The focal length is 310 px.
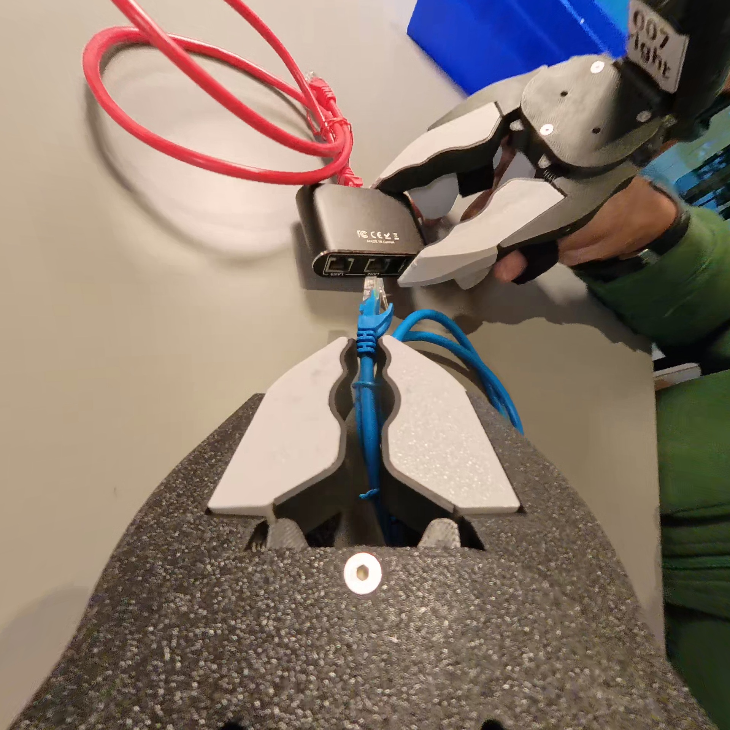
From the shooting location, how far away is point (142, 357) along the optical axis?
13.0cm

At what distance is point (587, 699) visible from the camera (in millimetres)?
38

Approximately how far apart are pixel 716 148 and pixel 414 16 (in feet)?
15.65

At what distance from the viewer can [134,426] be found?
121mm

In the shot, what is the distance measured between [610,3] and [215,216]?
908mm

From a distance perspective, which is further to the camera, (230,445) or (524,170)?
(524,170)

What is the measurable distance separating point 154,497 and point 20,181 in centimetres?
16.3

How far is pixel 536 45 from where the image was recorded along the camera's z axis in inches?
12.43

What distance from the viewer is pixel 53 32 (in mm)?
161

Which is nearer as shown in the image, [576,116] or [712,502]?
[576,116]

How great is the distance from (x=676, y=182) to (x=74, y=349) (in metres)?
5.22

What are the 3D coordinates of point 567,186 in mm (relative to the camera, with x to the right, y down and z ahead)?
(104, -92, 157)

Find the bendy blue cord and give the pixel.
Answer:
[369, 403]

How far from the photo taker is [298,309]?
171 millimetres

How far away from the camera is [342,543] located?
0.458ft

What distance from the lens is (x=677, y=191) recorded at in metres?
3.36

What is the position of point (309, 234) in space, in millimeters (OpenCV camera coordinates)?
(-31, -72, 169)

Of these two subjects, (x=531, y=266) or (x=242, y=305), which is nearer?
(x=242, y=305)
